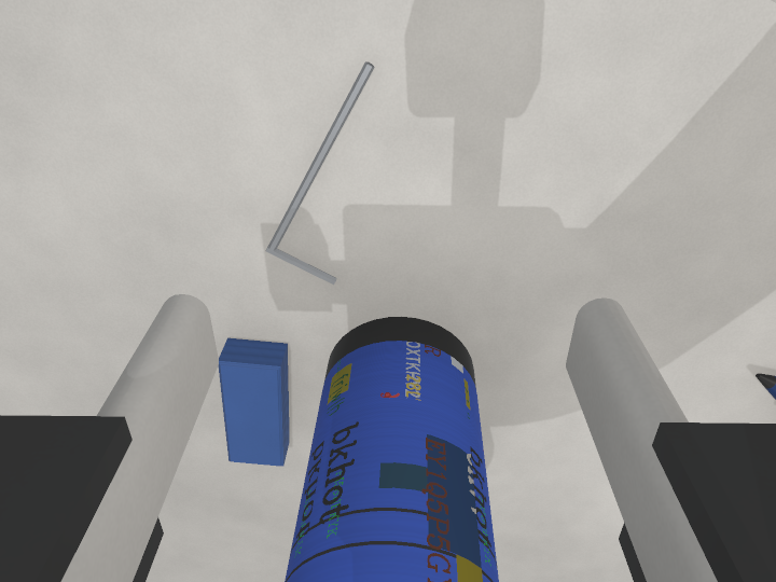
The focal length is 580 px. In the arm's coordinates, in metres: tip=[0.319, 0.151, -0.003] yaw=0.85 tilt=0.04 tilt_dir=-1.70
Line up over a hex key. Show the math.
Hex key: pixel (313, 175)
Going straight down, the gripper lands at: (402, 168)
Gap right in the image ≈ -0.029 m
Gap up in the image ≈ -0.002 m
Image right, in the arm's axes = (cos(yaw), sin(yaw)) = (cos(0.85), sin(0.85)) = (0.660, 0.751)
Image up, in the arm's axes = (-sin(yaw), cos(yaw)) = (-0.751, 0.660)
Move = gap right * image right + gap up * image up = -0.029 * (0.660, 0.751) + (-0.002) * (-0.751, 0.660) = (-0.018, -0.023) m
Goal = tip + move = (0.319, 0.151) + (-0.018, -0.023) = (0.301, 0.128) m
Length of the move = sqrt((-0.018)^2 + (-0.023)^2) = 0.029 m
Lined up before the move (within 0.02 m)? 0.029 >= 0.02, so no
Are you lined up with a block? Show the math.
Block: pixel (255, 401)
Going straight down, the gripper lands at: (402, 168)
Gap right in the image ≈ -0.057 m
Gap up in the image ≈ -0.093 m
Image right, in the arm's axes = (cos(yaw), sin(yaw)) = (cos(0.85), sin(0.85)) = (0.660, 0.751)
Image up, in the arm's axes = (-sin(yaw), cos(yaw)) = (-0.751, 0.660)
Move = gap right * image right + gap up * image up = -0.057 * (0.660, 0.751) + (-0.093) * (-0.751, 0.660) = (0.032, -0.104) m
Goal = tip + move = (0.319, 0.151) + (0.032, -0.104) = (0.351, 0.047) m
Length of the move = sqrt(0.032^2 + (-0.104)^2) = 0.109 m
Lined up (within 0.02 m)? 0.109 >= 0.02, so no
